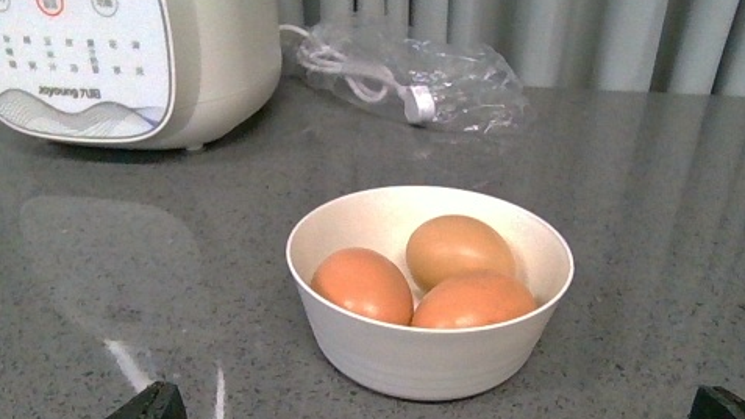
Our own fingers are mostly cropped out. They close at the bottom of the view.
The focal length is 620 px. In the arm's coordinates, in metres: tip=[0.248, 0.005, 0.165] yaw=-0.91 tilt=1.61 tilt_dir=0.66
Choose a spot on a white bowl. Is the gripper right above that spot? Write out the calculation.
White bowl: at (399, 360)
Where the gripper would land: below the picture
Offset right in the picture ≈ -0.001 m
Offset up in the picture ≈ 0.106 m
Picture right, in the arm's axes = (cos(yaw), sin(yaw)) = (cos(-0.91), sin(-0.91)) = (0.614, -0.790)
Picture up, in the arm's axes = (-sin(yaw), cos(yaw)) = (0.790, 0.614)
Move = offset right × picture right + offset up × picture up = -0.001 × (0.614, -0.790) + 0.106 × (0.790, 0.614) = (0.083, 0.066) m
New position = tip + move = (0.248, 0.005) + (0.083, 0.066) = (0.331, 0.071) m
Distance to move = √(0.083² + 0.066²) = 0.106 m
Lined up (within 0.02 m)? 0.106 ≥ 0.02, so no
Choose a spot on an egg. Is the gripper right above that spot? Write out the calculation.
Egg: at (358, 279)
Where the gripper would land: below the picture
Offset right in the picture ≈ -0.016 m
Offset up in the picture ≈ 0.141 m
Picture right, in the arm's axes = (cos(yaw), sin(yaw)) = (cos(-0.91), sin(-0.91)) = (0.614, -0.790)
Picture up, in the arm's axes = (-sin(yaw), cos(yaw)) = (0.790, 0.614)
Move = offset right × picture right + offset up × picture up = -0.016 × (0.614, -0.790) + 0.141 × (0.790, 0.614) = (0.102, 0.099) m
New position = tip + move = (0.248, 0.005) + (0.102, 0.099) = (0.350, 0.104) m
Distance to move = √(0.102² + 0.099²) = 0.142 m
Lined up (within 0.02 m)? 0.142 ≥ 0.02, so no
